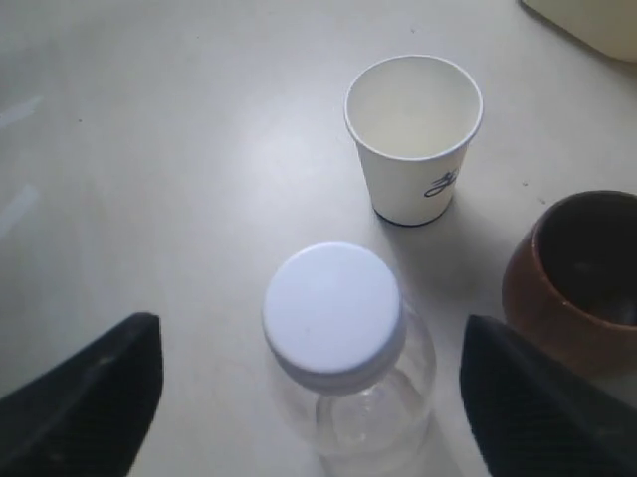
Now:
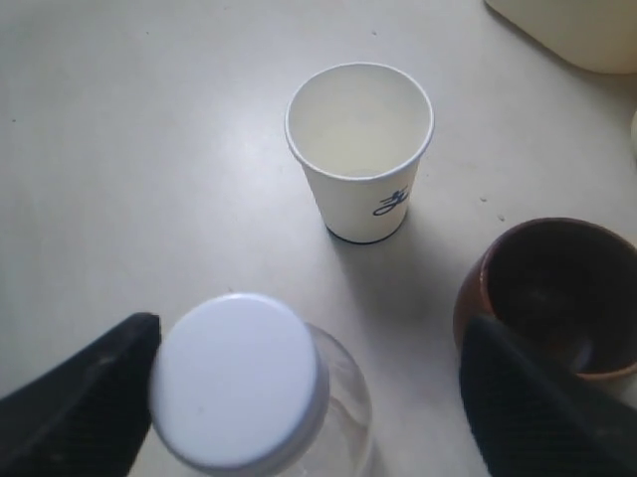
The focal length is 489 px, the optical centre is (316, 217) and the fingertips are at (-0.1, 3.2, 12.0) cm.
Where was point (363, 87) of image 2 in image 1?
[414, 78]
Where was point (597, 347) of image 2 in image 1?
out of view
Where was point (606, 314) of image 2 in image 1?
out of view
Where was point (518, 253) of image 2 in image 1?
[565, 226]
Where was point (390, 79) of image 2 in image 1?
[441, 70]
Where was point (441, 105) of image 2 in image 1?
[486, 94]
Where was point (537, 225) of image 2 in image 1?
[584, 197]
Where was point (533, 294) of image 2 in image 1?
[580, 266]
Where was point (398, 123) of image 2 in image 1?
[446, 111]
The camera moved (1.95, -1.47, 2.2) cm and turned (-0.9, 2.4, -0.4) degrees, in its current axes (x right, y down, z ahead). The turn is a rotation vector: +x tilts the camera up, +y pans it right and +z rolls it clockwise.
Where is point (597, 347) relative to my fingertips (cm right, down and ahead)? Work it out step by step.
Match in image 1: out of view, so can't triangulate
Estimated depth ≈ 22.4 cm
Right of the camera ≈ 12.7 cm
Down from the camera ≈ 5.9 cm
Offset = (right, down, depth) - fingertips = (12.7, 5.9, 22.4) - (-0.1, 3.2, 12.0) = (12.8, 2.7, 10.4) cm
Between the fingers? no
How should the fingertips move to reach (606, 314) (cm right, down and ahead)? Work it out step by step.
Match in image 1: out of view, so can't triangulate
Estimated depth ≈ 21.6 cm
Right of the camera ≈ 12.6 cm
Down from the camera ≈ 4.2 cm
Offset = (right, down, depth) - fingertips = (12.6, 4.2, 21.6) - (-0.1, 3.2, 12.0) = (12.7, 1.0, 9.6) cm
Between the fingers? no
